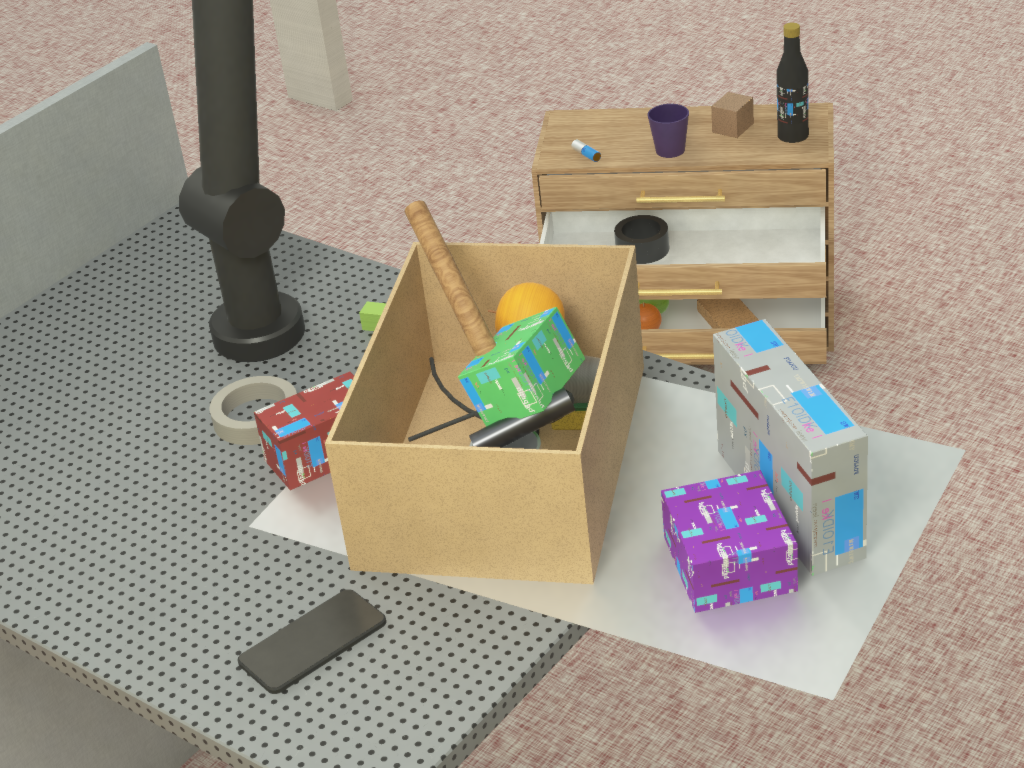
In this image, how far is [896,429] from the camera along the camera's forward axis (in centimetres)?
353.2

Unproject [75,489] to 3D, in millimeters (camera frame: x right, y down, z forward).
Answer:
(-498, 120, 2120)

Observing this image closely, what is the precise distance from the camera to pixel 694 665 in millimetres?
3081

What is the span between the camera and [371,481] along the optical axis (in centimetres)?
187.7

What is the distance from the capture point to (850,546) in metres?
1.87

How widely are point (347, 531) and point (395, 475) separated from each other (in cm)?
10.0

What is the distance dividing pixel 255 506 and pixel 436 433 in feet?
0.74

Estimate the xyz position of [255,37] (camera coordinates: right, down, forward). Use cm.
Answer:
(-72.6, -98.1, 525.6)

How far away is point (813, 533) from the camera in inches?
72.68

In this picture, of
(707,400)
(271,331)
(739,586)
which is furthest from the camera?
(271,331)

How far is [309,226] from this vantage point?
437.1cm

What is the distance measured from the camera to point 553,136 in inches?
145.59

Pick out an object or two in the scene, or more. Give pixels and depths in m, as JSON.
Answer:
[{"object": "box", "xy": [793, 443], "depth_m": 1.824}]

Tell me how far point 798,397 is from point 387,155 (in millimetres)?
2879

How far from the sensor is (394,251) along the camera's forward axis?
4241mm

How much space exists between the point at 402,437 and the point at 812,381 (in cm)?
49.6

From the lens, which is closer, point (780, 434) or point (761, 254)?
point (780, 434)

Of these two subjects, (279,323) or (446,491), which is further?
(279,323)
